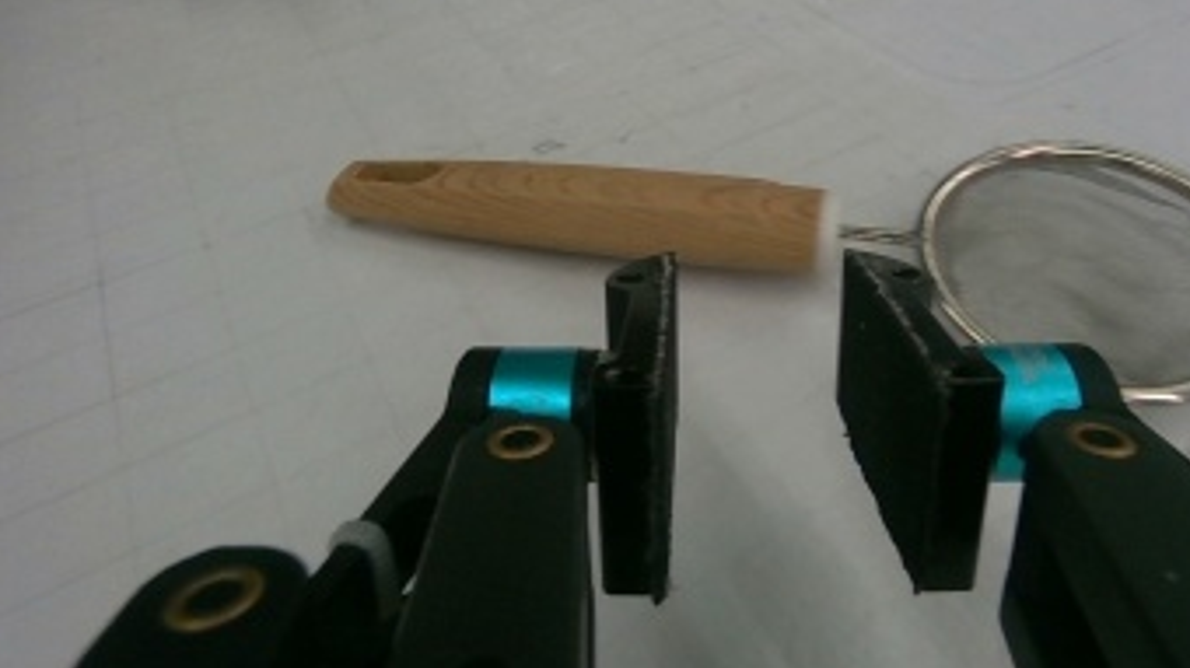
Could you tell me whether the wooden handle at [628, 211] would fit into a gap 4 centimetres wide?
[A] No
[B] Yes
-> B
